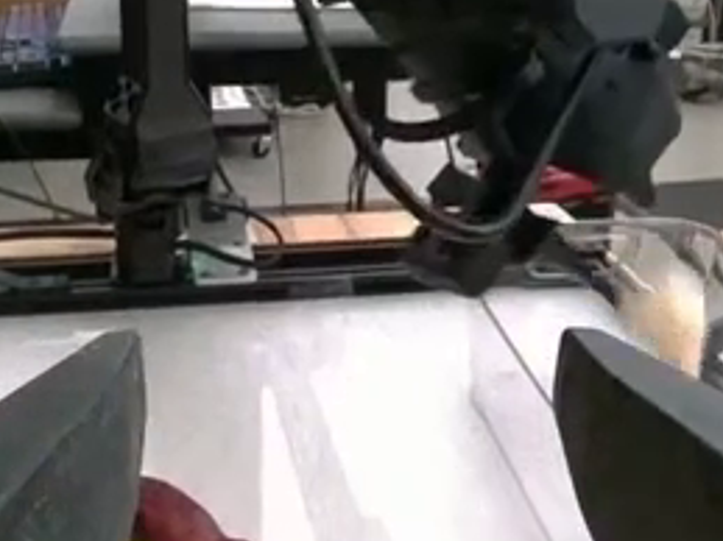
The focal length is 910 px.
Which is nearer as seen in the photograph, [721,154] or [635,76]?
[635,76]

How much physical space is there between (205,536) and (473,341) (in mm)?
311

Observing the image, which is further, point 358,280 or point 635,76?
point 358,280

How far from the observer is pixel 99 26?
107.1cm

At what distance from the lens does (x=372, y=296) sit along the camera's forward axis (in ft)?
2.510

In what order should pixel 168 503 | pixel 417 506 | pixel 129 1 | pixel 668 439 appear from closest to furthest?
pixel 668 439 → pixel 168 503 → pixel 417 506 → pixel 129 1

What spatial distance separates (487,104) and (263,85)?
0.750 m

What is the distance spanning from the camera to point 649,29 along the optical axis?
1.194 feet

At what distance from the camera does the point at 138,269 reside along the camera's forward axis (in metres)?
0.732

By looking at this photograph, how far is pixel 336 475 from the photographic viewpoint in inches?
21.47

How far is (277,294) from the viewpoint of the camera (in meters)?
0.756

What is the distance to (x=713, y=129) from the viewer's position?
14.640 feet

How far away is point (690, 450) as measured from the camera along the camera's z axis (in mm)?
82

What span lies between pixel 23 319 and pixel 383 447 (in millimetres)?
330

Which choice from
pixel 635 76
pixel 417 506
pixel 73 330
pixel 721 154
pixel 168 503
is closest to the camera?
pixel 635 76

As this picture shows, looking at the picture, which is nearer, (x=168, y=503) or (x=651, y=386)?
(x=651, y=386)

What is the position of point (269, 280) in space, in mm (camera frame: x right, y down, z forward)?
(-79, 8, 758)

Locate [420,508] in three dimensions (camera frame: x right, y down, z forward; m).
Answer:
(0.031, 0.134, 0.524)

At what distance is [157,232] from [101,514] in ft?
2.098

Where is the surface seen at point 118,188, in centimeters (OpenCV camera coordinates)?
(-18.7, -6.3, 67.5)

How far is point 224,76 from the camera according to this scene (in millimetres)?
1098

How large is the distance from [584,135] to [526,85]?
3.2cm
